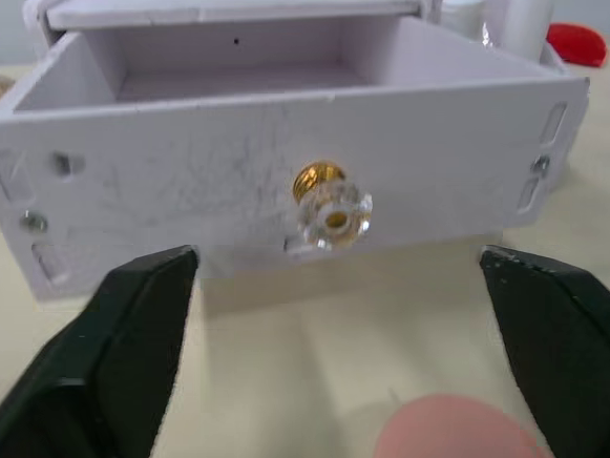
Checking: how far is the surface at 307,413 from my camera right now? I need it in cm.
14.8 cm
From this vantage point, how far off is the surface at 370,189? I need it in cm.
12.0 cm
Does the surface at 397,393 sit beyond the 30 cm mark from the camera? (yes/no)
no
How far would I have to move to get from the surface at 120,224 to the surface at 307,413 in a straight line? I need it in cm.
9.2 cm
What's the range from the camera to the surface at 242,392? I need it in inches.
6.1 in
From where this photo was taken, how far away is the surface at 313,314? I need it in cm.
18.9 cm
